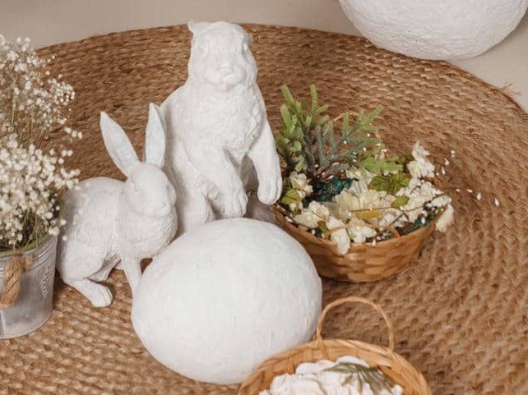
The camera's distance to the white standing rabbit figurine at (118, 214) comes out to 1.81 meters.
The camera's distance to the white sitting bunny figurine at (219, 131) comes out to 1.81 meters.
The camera's distance to pixel (406, 319) comes out to 1.85 meters.
The camera's distance to pixel (260, 335) comes out to 1.72 meters.
The camera's distance to pixel (405, 197) comes out to 1.90 meters.
